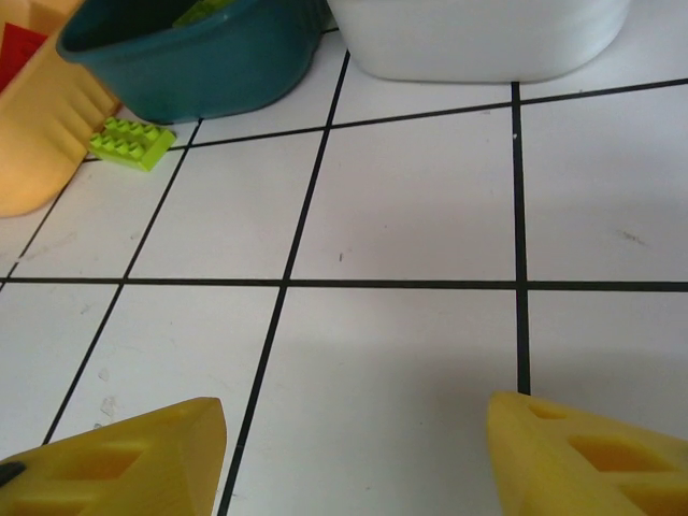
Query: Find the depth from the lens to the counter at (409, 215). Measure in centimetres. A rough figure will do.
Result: roughly 19 centimetres
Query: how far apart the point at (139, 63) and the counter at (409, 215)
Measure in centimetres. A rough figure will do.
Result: roughly 18 centimetres
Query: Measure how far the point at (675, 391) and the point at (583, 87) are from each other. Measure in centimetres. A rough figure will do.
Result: roughly 14 centimetres
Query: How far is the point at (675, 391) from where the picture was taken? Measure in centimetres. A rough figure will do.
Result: roughly 13 centimetres
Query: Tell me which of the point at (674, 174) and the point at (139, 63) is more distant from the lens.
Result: the point at (139, 63)
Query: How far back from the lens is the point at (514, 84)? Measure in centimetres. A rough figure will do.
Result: roughly 21 centimetres
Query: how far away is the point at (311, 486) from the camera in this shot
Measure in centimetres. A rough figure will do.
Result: roughly 14 centimetres
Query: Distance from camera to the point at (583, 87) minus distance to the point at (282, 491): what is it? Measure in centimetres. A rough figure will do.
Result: roughly 5 centimetres
